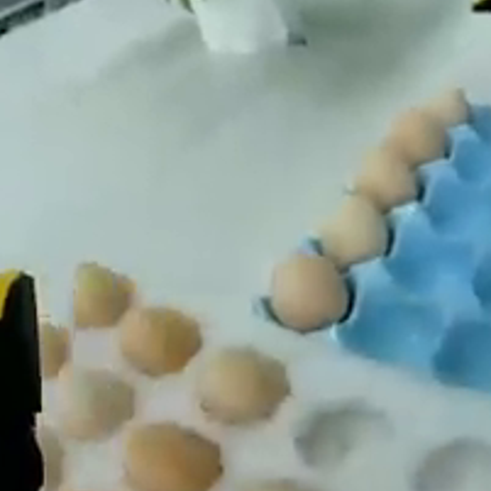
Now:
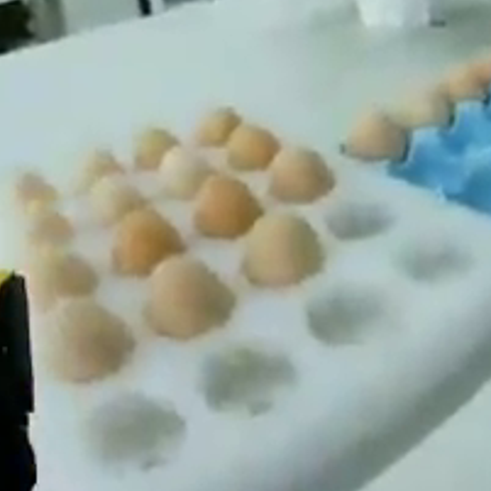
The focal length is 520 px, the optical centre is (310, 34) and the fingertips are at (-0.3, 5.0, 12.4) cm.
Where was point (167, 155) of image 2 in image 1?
[61, 364]
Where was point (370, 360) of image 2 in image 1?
out of view
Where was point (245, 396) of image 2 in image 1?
out of view
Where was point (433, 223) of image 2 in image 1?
[436, 420]
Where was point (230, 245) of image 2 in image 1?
out of view
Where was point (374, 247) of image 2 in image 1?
[381, 477]
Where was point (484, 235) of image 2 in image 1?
out of view
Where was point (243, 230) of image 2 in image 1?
out of view
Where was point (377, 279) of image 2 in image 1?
out of view
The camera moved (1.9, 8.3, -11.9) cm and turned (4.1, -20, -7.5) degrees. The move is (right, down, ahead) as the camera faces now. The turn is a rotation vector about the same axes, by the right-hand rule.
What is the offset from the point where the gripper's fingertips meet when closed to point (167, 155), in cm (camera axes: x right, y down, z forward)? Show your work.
In image 1: (61, 364)
Lens distortion: too large to triangulate
Estimated depth ≈ 31.7 cm
Right of the camera ≈ -9.2 cm
Down from the camera ≈ 7.7 cm
From the fingertips = (right, down, depth) - fingertips = (-9.2, 7.7, 31.7) - (-0.3, 5.0, 12.4) = (-8.9, 2.7, 19.3) cm
Is that point where the fingertips would close? no
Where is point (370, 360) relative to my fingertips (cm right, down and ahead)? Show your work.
In image 1: out of view, so can't triangulate
Estimated depth ≈ 16.8 cm
Right of the camera ≈ 2.2 cm
Down from the camera ≈ 12.3 cm
From the fingertips = (right, down, depth) - fingertips = (2.2, 12.3, 16.8) - (-0.3, 5.0, 12.4) = (2.5, 7.3, 4.4) cm
Is that point where the fingertips would close? no
